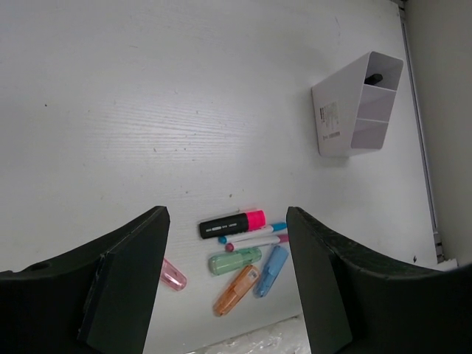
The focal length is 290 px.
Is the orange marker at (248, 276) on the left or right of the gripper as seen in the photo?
Right
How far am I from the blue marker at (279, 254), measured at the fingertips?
0.335m
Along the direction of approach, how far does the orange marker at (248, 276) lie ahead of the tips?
0.077m
